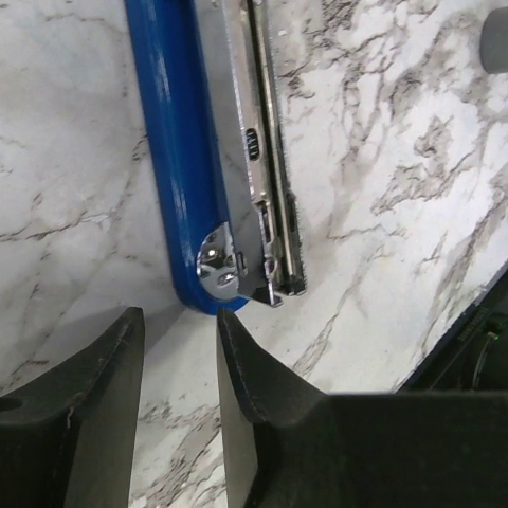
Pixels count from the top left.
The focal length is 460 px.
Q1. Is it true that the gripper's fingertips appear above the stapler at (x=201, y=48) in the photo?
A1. No.

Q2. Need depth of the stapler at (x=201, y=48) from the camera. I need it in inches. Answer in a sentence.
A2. The distance between the lens and the stapler at (x=201, y=48) is 5.1in.

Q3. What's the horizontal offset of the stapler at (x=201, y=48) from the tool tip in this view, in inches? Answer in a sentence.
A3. The TCP must translate sideways to align with the stapler at (x=201, y=48), by 0.3in right.

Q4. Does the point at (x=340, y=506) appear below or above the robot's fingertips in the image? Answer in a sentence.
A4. In the image, the point at (x=340, y=506) is below the robot's fingertips.

